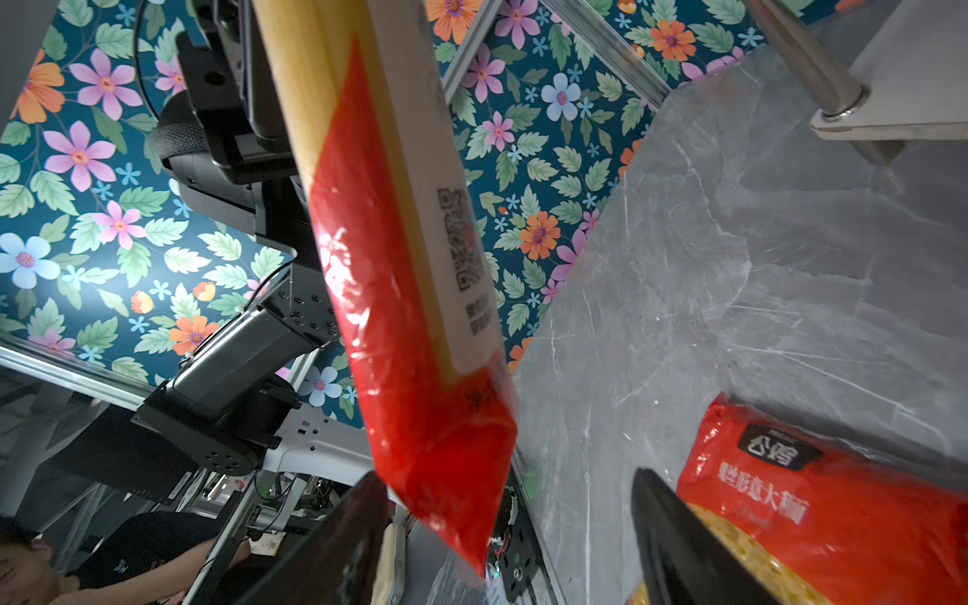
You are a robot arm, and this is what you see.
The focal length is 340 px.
(1) Say the depth of the long red spaghetti pack @ (409, 314). (Unit: cm) Roughly is fine. Digits only.
Solution: 7
(2) Test item: indicate whether the long red spaghetti pack @ (409, 314) is located left or right of the gripper.
Solution: left
